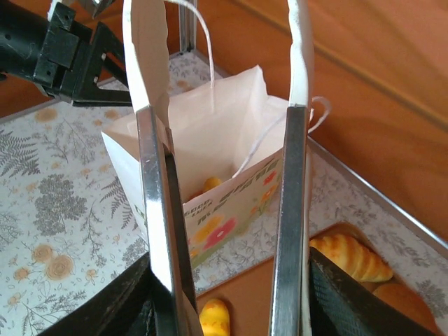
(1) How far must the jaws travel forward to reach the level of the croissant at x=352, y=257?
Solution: To be level with the croissant at x=352, y=257, the gripper must still advance 25.6 centimeters.
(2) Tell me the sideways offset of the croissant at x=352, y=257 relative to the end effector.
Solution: The horizontal offset in the image from the tool tip to the croissant at x=352, y=257 is 20.2 centimeters to the right.
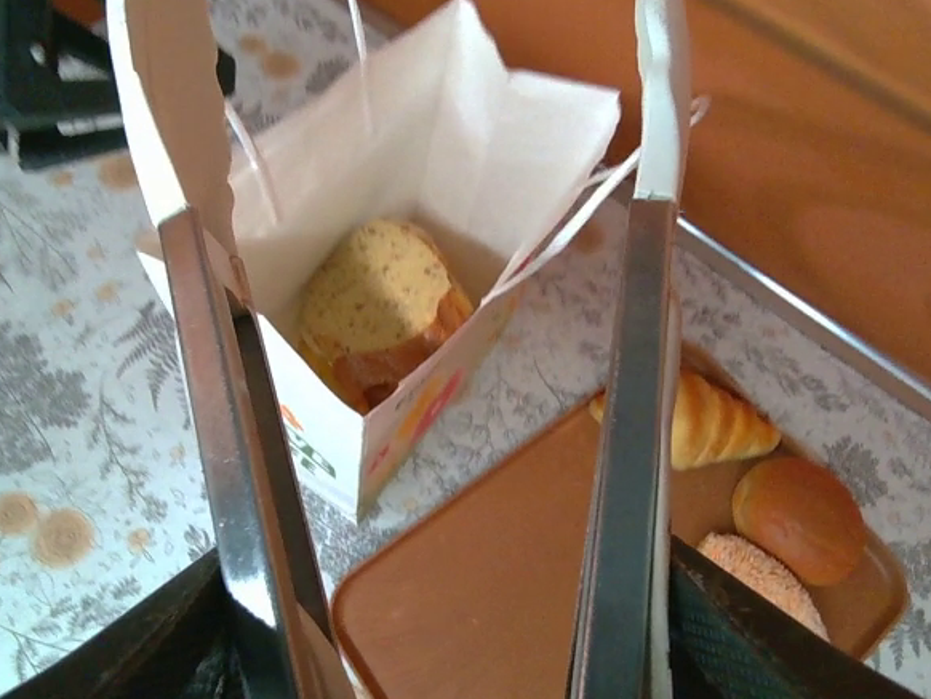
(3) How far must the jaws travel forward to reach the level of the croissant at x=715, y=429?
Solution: To be level with the croissant at x=715, y=429, the gripper must still advance 32.6 centimeters.
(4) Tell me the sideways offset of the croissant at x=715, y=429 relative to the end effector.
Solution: The horizontal offset in the image from the tool tip to the croissant at x=715, y=429 is 21.1 centimeters to the right.
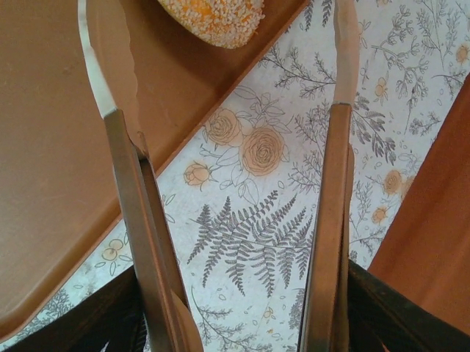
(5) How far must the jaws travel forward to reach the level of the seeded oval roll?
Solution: To be level with the seeded oval roll, the gripper must still advance 10.5 centimeters.
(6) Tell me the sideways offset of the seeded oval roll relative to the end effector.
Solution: The horizontal offset in the image from the tool tip to the seeded oval roll is 0.8 centimeters to the left.
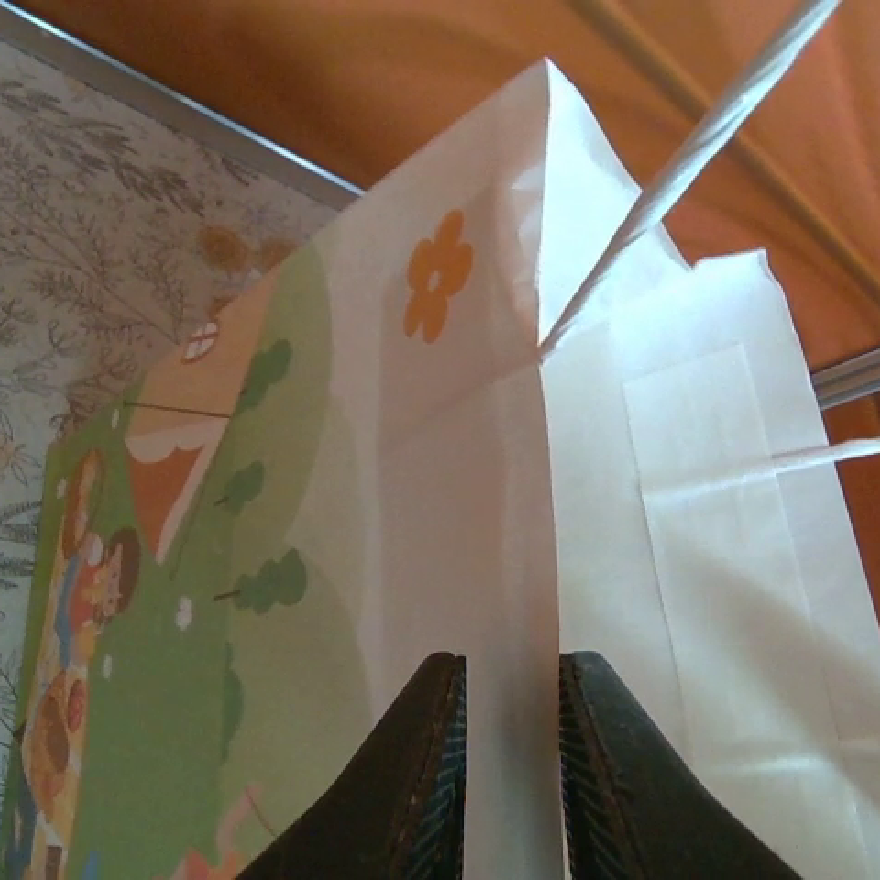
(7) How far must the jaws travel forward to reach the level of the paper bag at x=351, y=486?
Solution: To be level with the paper bag at x=351, y=486, the gripper must still advance 6.0 centimeters.
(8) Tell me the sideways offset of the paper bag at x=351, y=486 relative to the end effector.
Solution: The horizontal offset in the image from the tool tip to the paper bag at x=351, y=486 is 3.4 centimeters to the left.
